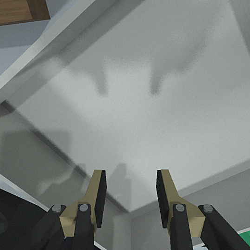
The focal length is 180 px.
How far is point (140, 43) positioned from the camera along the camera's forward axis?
0.162 m

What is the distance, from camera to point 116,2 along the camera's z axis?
0.148 meters

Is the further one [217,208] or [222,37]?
[217,208]

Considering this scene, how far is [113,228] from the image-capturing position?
0.241m

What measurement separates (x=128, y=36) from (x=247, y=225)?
22.0 centimetres

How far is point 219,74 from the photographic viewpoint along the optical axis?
17.4cm

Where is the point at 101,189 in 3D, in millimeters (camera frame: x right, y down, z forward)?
(-15, 41, 116)

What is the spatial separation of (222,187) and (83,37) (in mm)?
235

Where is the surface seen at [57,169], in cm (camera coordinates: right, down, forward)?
(-7.8, 5.1, 21.4)

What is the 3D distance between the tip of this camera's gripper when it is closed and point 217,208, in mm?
146

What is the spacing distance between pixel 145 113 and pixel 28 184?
134 millimetres

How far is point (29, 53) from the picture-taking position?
0.108 m

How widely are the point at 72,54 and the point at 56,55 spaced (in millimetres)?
15

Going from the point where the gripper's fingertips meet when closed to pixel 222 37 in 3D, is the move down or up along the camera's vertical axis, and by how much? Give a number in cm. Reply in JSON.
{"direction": "up", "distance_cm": 11.6}

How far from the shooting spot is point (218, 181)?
0.242 m

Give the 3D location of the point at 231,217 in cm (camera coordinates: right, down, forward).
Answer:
(11.8, 10.2, 20.2)

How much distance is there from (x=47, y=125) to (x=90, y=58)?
3.54 inches

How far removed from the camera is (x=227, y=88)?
18.1cm

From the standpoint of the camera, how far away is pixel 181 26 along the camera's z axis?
155 millimetres

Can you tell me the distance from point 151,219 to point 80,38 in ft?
0.808

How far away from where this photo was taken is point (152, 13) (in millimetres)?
151
